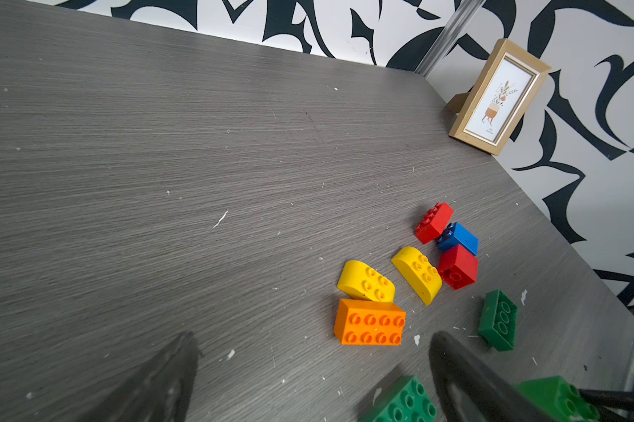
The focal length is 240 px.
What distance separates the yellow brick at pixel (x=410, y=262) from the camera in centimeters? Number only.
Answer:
29.3
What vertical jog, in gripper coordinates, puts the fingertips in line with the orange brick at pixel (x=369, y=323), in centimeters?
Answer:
down: 9.7
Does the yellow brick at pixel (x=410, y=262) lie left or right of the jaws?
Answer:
right
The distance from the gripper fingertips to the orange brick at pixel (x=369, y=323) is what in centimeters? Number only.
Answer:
14.4
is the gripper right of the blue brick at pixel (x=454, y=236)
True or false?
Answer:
false
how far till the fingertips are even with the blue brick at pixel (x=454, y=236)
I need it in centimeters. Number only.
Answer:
21.5
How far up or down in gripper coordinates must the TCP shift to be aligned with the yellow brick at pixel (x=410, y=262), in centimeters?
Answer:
down: 9.7
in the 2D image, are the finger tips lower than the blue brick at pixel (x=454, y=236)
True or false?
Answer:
true
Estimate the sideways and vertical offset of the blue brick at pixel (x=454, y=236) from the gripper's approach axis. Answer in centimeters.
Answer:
right: 19.5, then down: 9.1
